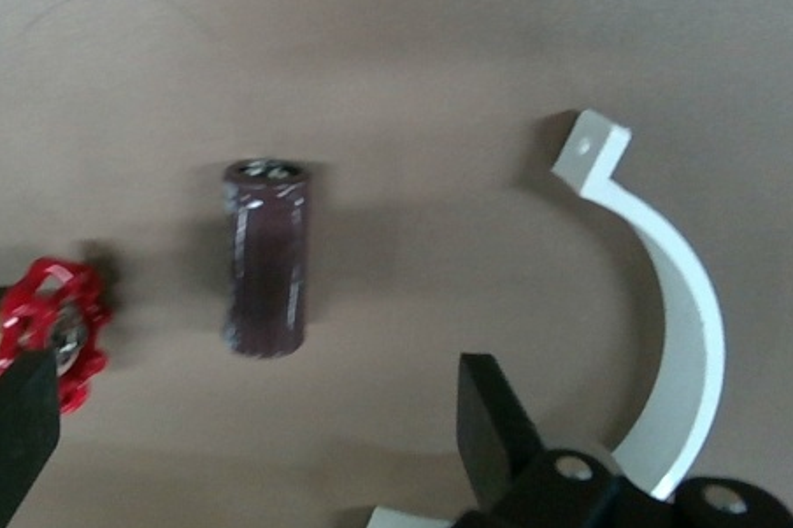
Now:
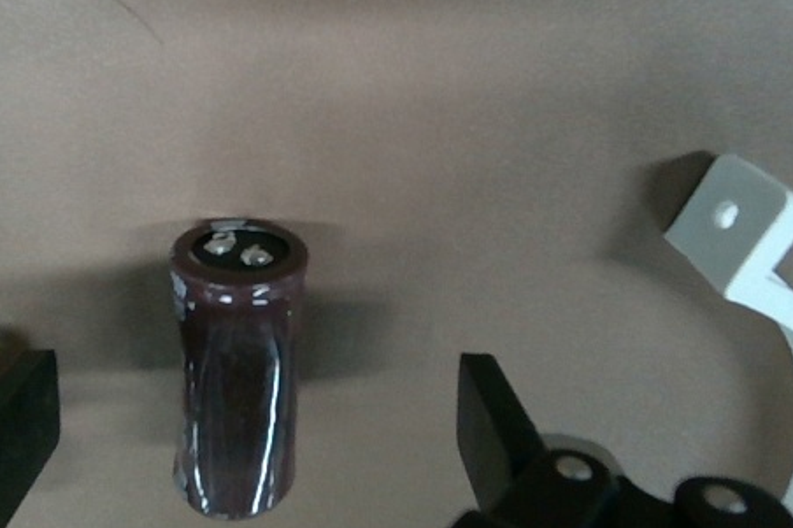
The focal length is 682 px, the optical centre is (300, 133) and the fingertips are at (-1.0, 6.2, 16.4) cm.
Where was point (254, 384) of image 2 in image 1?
[278, 255]
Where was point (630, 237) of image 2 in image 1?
[530, 171]
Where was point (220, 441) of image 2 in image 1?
[256, 295]
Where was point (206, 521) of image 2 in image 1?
[245, 362]
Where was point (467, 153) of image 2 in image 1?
[420, 119]
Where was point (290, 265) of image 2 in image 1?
[301, 178]
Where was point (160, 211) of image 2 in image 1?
[214, 154]
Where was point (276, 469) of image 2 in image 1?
[293, 318]
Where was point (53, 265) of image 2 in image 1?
[140, 193]
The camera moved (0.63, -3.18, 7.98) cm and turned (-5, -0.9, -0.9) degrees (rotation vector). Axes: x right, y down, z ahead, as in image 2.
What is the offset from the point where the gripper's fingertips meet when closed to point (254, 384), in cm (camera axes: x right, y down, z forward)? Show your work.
Match in image 1: (278, 255)
Lens distortion: small
Without the rotation = (278, 255) rotated by (5, 0.9, 0.9) degrees = (287, 194)
Disparity in y = 194 - 384 = -190 px
Pixels from centre = 194 - 133 = 61 px
Depth = (focal length * move down - pixels from centre * move ahead) / disparity = (682 * (-3.18) - 61 * 7.98) / (-190) = (-2168.76 - 486.78) / (-190) = -2655.54 / (-190) = 14.0 cm
Right of the camera = (x - centre x) * depth / focal length = (254 - 300) * 14.0 / 682 = -0.9 cm
Down from the camera = (y - centre y) * depth / focal length = (384 - 133) * 14.0 / 682 = 5.2 cm
Offset = (right, down, depth) - fingertips = (-0.9, 5.2, 14.0) - (-1.0, 6.2, 16.4) = (0.1, -1.0, -2.4) cm
Would closing now pinch that exact spot? maybe
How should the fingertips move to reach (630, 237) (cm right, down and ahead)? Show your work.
Match in image 1: (530, 171)
Lens distortion: small
Without the rotation = (530, 171) rotated by (5, 0.9, 0.9) degrees = (542, 115)
Disparity in y = 115 - 237 = -122 px
Pixels from centre = 115 - 133 = -18 px
Depth = (focal length * move down - pixels from centre * move ahead) / disparity = (682 * (-3.18) - (-18) * 7.98) / (-122) = (-2168.76 - (-143.64)) / (-122) = -2025.12 / (-122) = 16.6 cm
Right of the camera = (x - centre x) * depth / focal length = (630 - 300) * 16.6 / 682 = 8.0 cm
Down from the camera = (y - centre y) * depth / focal length = (237 - 133) * 16.6 / 682 = 2.5 cm
Offset = (right, down, depth) - fingertips = (8.0, 2.5, 16.6) - (-1.0, 6.2, 16.4) = (9.0, -3.7, 0.2) cm
Would closing now pinch that exact spot? no
